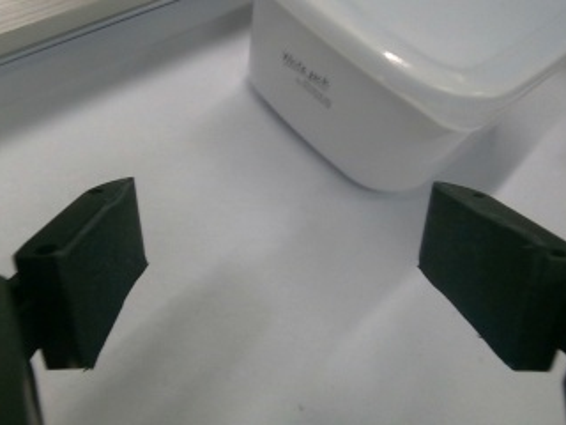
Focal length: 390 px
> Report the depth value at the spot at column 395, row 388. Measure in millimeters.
About 133 mm
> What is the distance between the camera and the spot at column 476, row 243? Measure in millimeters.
About 89 mm
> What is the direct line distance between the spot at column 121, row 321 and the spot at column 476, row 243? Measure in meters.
About 0.109 m
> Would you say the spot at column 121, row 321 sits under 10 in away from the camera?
Yep
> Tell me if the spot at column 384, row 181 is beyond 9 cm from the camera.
Yep
